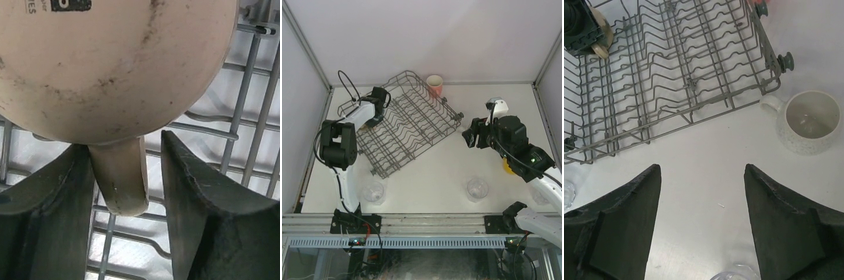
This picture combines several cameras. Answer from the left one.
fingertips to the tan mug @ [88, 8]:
7.8 centimeters.
